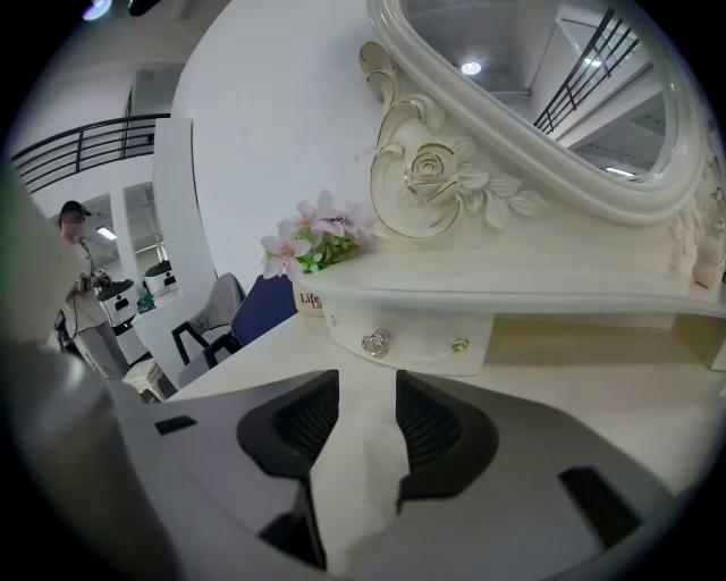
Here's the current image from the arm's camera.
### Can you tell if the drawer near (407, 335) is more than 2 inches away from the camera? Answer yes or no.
Yes.

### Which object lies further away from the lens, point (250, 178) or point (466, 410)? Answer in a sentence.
In terms of distance to the camera, between point (250, 178) and point (466, 410) the larger belongs to point (250, 178).

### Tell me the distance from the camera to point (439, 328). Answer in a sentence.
The estimated depth of point (439, 328) from the camera is 4.7 inches.

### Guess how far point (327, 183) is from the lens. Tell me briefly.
The scene depth at point (327, 183) is 11.4 inches.

